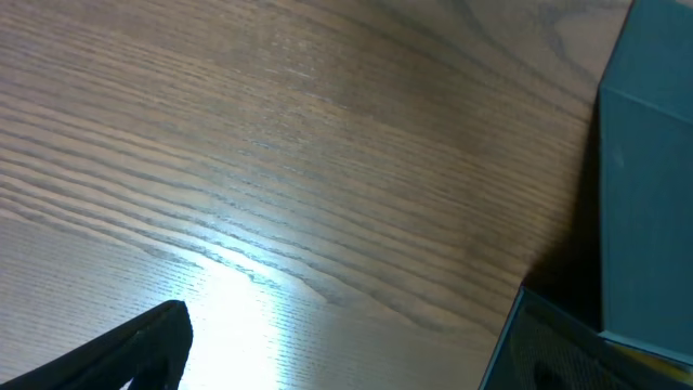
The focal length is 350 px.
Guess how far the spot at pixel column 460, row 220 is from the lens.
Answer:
Looks like 272 mm.
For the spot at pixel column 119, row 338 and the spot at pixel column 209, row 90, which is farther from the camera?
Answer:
The spot at pixel column 209, row 90 is the more distant one.
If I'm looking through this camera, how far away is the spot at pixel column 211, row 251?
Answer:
Around 258 mm.
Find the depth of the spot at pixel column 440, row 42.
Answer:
254 mm, roughly.
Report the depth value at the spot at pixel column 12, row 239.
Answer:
244 mm.
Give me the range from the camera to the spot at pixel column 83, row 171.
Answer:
The spot at pixel column 83, row 171 sits about 242 mm away.
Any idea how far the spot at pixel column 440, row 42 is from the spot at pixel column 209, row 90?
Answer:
Best guess: 167 mm.
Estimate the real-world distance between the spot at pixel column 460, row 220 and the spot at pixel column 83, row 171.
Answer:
I get 275 mm.
